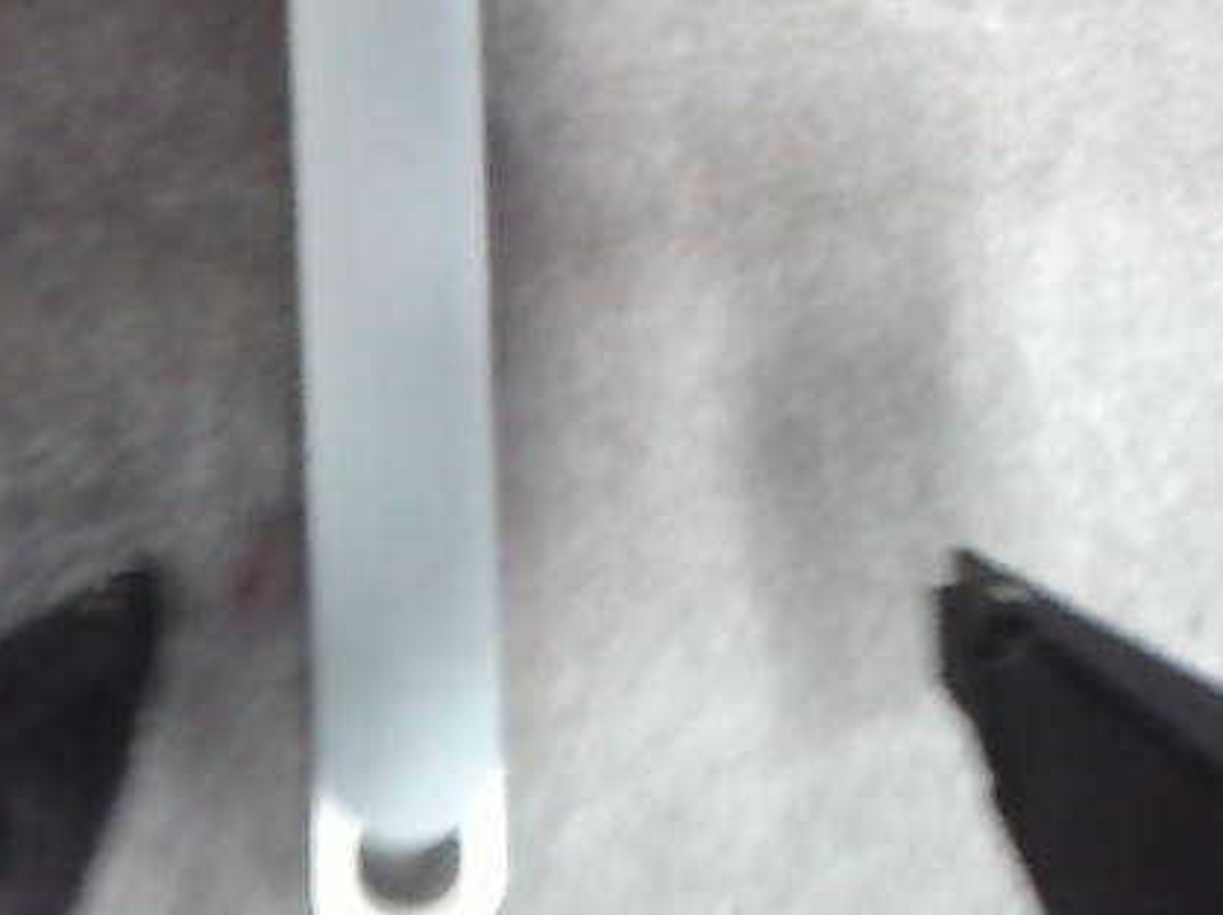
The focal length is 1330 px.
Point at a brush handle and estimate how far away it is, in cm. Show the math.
Pixel: (391, 300)
Endpoints: (301, 306), (488, 300)
Size in pixels = sqrt((488 - 301)**2 + (306 - 300)**2) = 187 px
Actual size ~ 1.9 cm
Distance = focal length * actual size / size in pixels = 1330 * 1.9 / 187 = 13.5 cm
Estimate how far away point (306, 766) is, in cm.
13.8
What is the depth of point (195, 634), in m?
0.135
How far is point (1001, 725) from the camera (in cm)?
12.0
